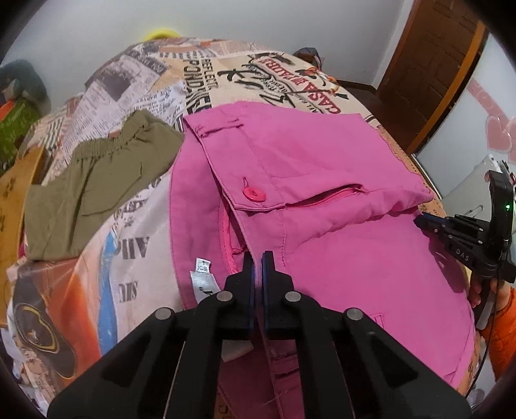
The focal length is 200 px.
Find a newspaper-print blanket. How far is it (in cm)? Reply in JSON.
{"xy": [112, 294], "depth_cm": 11.0}
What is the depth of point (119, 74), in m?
0.31
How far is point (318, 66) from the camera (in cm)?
115.4
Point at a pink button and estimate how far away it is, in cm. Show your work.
Location: (257, 195)
Endpoints: (243, 191), (265, 198)
Apparent span = √((265 - 243)² + (198 - 191)²) = 23 px
True span ≈ 1.7 cm
Depth = focal length × true span / apparent span = 200 × 1.7 / 23 = 14.8 cm
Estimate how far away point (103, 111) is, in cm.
29.0
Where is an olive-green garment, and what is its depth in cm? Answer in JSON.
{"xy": [106, 172], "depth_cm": 23.6}
